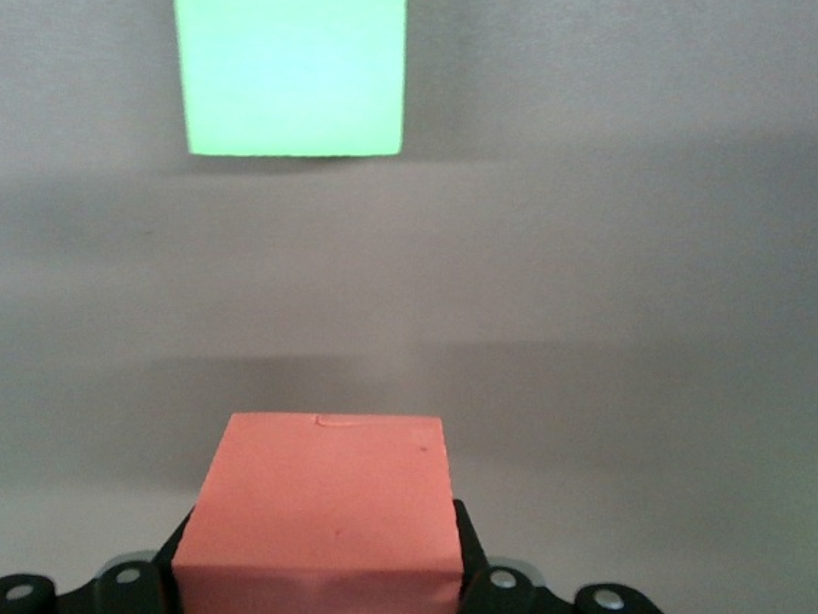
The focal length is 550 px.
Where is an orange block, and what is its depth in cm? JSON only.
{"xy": [319, 553], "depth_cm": 11.5}
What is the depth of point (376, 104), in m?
0.15
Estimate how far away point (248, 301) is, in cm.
23.7
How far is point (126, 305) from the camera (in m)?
0.24
